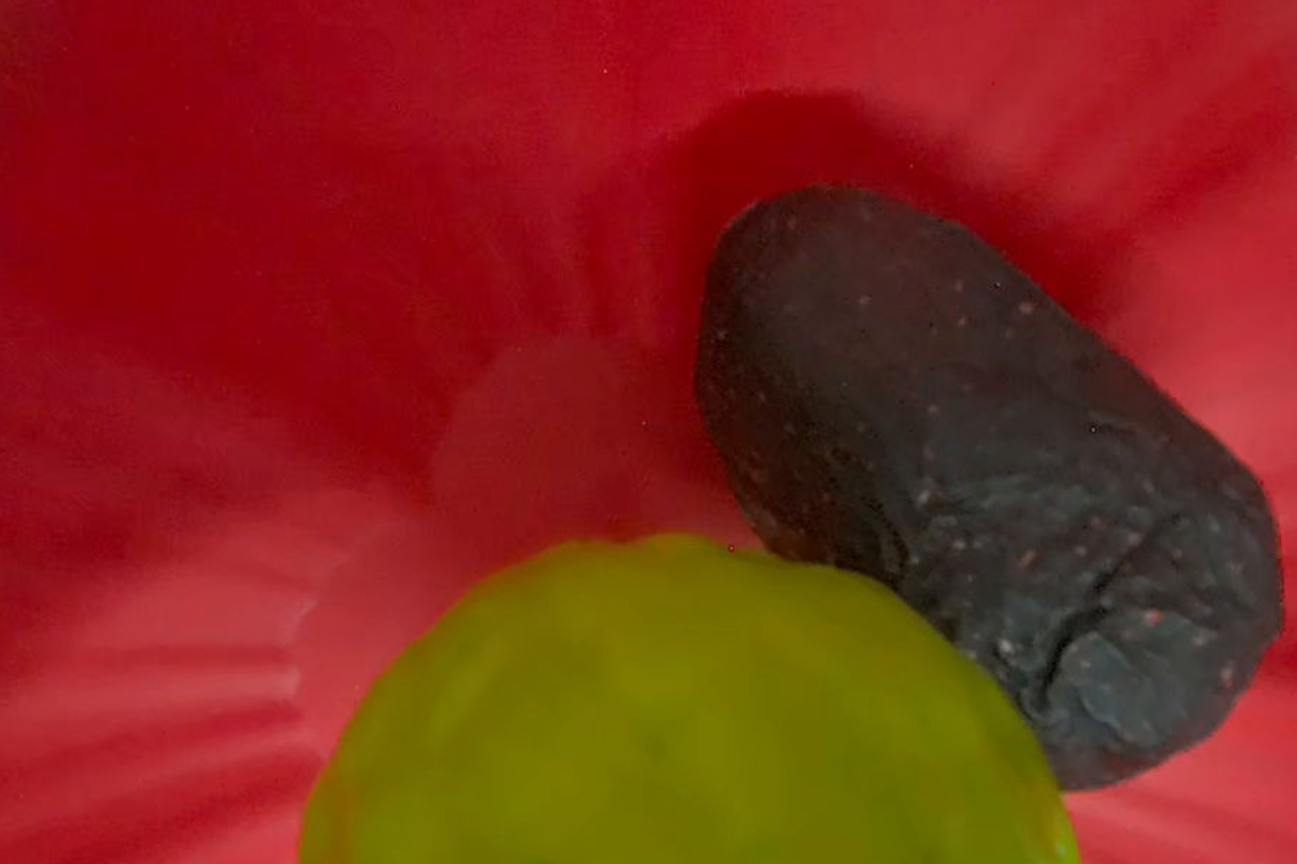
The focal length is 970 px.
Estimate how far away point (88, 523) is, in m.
0.123
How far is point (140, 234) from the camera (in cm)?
11.4
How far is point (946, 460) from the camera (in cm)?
11.9
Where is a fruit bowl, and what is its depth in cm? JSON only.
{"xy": [405, 16], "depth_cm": 11.2}
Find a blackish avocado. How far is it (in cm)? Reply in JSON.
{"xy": [952, 448], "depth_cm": 11.9}
